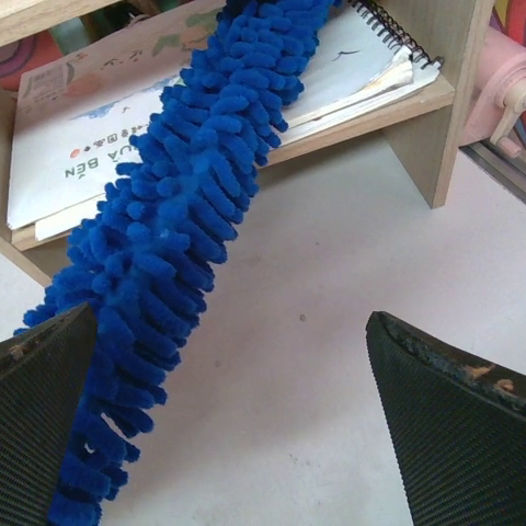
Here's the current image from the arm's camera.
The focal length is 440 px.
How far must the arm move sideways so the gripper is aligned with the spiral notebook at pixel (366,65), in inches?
right 3.3 in
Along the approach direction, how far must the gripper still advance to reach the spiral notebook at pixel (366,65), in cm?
around 19.4 cm
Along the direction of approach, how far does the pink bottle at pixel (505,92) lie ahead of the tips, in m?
around 0.268 m
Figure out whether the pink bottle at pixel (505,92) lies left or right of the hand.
right
